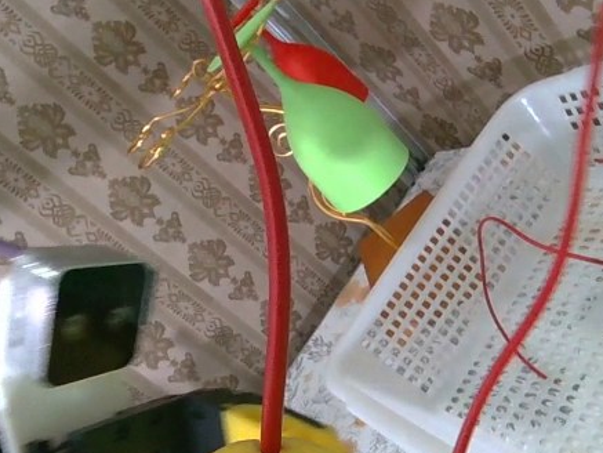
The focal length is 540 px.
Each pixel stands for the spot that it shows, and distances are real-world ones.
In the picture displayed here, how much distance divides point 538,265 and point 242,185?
0.406 m

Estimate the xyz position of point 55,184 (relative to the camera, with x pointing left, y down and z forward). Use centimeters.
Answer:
(30.5, -5.2, 65.2)

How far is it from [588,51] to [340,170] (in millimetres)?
293

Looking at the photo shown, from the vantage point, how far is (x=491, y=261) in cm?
52.1

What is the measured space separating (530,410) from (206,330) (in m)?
0.449

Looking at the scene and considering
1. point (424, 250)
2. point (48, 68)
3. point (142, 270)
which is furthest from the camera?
point (48, 68)

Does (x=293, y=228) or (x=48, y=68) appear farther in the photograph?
(x=293, y=228)

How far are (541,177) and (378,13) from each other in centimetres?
28.5

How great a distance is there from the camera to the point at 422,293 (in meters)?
0.497

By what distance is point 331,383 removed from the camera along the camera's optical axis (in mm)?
446

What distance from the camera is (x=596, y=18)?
0.519 metres

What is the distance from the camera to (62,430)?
179mm

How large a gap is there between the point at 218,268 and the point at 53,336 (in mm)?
591

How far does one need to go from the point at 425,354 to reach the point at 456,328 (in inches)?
1.53

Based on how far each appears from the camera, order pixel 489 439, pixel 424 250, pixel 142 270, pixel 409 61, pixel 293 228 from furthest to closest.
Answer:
pixel 293 228 → pixel 409 61 → pixel 424 250 → pixel 489 439 → pixel 142 270

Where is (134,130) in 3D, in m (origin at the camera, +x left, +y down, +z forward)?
(0.217, -0.124, 0.695)

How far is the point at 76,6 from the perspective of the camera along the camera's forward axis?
66.1 centimetres

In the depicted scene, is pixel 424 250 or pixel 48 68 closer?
pixel 424 250

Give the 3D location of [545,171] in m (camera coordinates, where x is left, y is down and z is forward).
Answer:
(-0.236, -0.052, 0.542)

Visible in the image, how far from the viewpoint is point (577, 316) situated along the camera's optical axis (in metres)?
0.445

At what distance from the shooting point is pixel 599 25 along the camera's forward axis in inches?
20.58

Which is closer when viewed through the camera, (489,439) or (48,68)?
(489,439)

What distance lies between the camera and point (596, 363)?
1.328 feet
